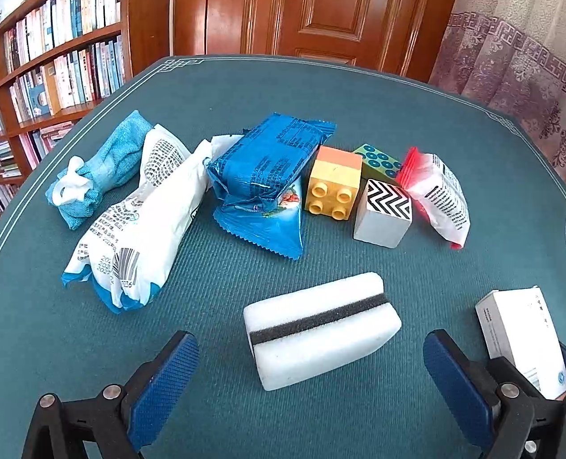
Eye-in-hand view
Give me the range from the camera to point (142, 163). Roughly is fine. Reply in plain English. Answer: Maybe 16 centimeters.
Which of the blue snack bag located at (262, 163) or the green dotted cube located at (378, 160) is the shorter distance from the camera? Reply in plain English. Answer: It looks like the blue snack bag is nearer.
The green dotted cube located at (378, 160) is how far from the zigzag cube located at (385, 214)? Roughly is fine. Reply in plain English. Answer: That's roughly 8 centimeters.
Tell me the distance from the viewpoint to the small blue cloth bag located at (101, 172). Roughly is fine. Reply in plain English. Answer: About 17 centimeters from the camera.
